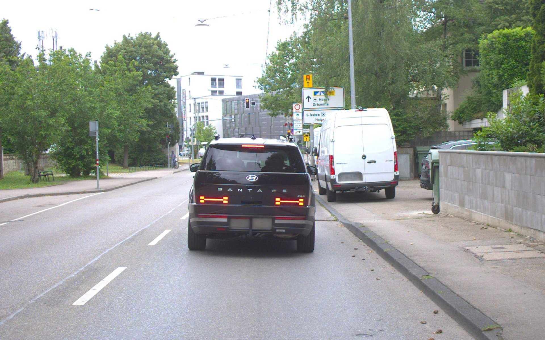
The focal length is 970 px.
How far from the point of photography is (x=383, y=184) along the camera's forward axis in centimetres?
2704

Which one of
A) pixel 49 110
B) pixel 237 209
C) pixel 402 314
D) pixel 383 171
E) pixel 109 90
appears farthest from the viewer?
pixel 109 90

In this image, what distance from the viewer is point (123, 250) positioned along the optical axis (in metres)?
14.4

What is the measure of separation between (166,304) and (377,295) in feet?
7.51

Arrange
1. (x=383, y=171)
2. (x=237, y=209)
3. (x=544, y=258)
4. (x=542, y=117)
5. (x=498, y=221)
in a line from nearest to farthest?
1. (x=544, y=258)
2. (x=237, y=209)
3. (x=498, y=221)
4. (x=542, y=117)
5. (x=383, y=171)

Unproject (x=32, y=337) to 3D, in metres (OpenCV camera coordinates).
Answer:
(-1.93, 1.38, 7.90)

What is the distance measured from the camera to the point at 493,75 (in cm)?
3914

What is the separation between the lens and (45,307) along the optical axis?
9.21 meters

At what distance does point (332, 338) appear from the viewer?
8094 millimetres

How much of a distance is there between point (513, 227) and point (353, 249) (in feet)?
8.32

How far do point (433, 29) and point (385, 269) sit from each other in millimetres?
36084

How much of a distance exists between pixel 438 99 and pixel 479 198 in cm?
3549

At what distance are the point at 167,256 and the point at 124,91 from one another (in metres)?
46.1

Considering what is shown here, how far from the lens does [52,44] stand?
44.8 meters

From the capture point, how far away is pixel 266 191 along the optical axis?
13402 millimetres

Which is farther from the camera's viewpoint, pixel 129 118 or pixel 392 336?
pixel 129 118

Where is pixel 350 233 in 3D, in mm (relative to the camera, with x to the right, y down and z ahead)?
(1524, 1267, 18560)

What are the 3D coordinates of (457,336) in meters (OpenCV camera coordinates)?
(1.57, 1.42, 8.19)

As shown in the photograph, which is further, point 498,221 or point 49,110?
point 49,110

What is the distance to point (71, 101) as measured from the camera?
4628 cm

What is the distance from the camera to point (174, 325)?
843cm

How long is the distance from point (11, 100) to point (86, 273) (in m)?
35.6

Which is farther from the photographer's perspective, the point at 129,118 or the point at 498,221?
the point at 129,118
